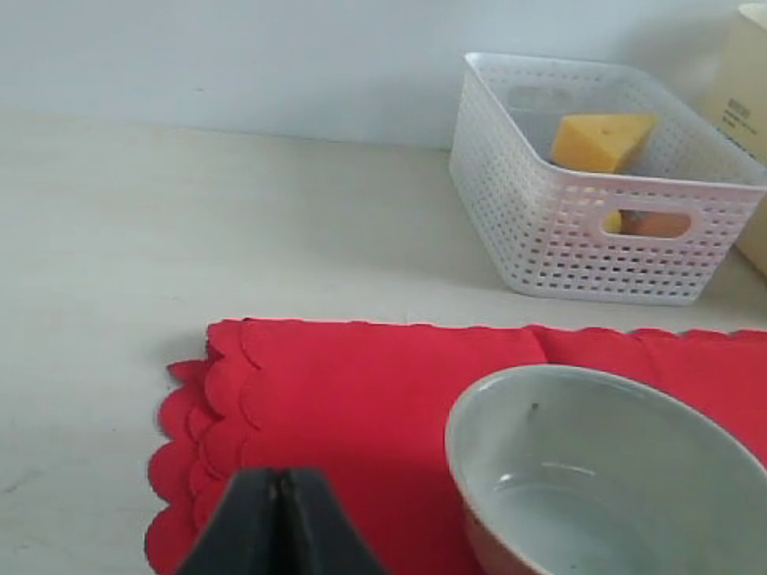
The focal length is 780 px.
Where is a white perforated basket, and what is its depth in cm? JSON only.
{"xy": [596, 210], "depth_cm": 45.7}
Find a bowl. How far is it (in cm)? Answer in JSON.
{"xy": [612, 504], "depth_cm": 35.0}
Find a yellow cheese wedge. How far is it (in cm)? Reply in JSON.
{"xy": [604, 138], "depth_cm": 51.5}
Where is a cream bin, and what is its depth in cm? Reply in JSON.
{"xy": [763, 115], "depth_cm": 54.2}
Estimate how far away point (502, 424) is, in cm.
34.6
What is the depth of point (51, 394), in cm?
38.2
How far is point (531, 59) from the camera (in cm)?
61.6
